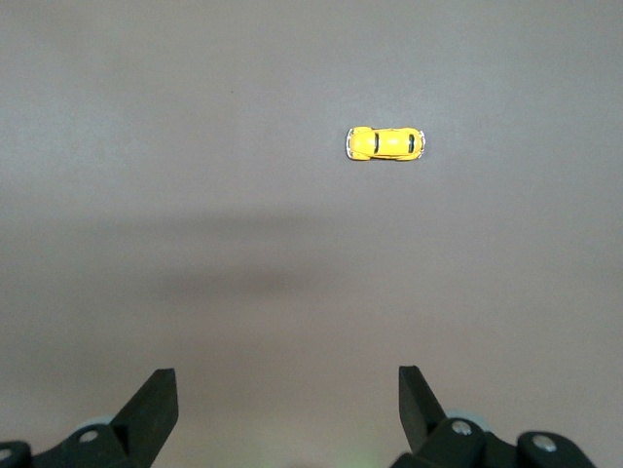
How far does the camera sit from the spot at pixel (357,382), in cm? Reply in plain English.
The range from the camera to the spot at pixel (357,382) is 63.1 centimeters.
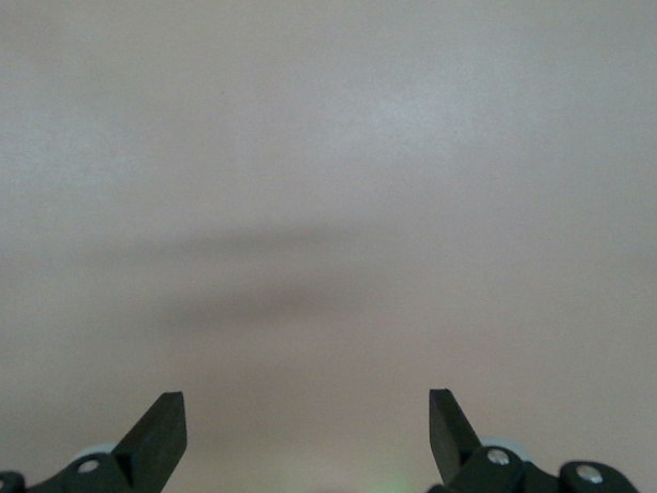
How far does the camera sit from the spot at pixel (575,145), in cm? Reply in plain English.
The range from the camera to the spot at pixel (575,145) is 55.8 centimeters.
